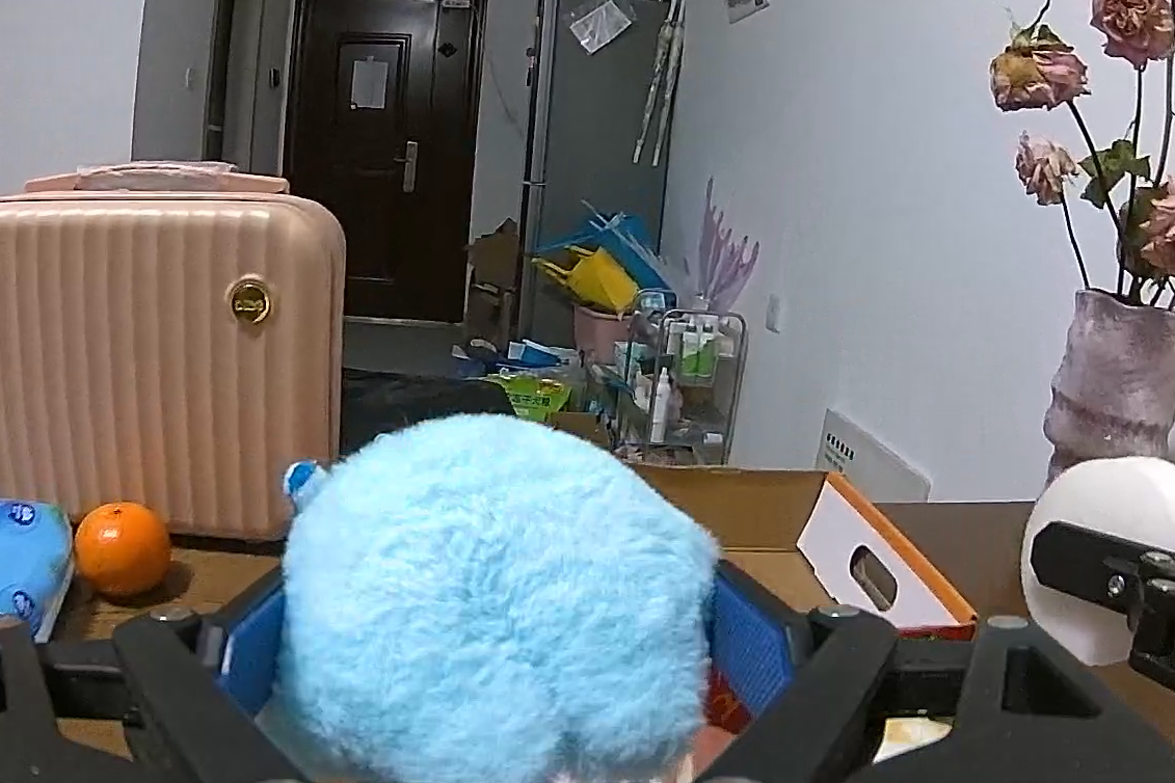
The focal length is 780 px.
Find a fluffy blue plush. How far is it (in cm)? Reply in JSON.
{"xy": [498, 606], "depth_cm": 12.0}
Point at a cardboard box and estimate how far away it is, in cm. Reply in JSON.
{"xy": [803, 532], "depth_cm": 57.4}
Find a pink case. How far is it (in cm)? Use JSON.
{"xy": [128, 344], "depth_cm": 45.9}
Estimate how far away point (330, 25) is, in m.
4.327
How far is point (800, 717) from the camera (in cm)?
7.4
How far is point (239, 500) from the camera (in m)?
0.496
